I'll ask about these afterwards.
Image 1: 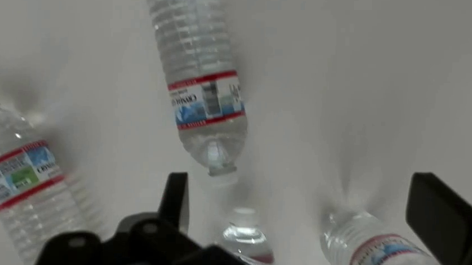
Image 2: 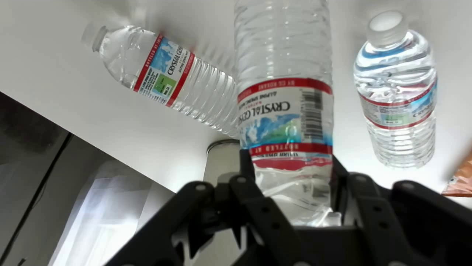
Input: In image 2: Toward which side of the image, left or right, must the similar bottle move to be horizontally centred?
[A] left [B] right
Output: [B] right
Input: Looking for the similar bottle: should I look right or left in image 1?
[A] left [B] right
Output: [B] right
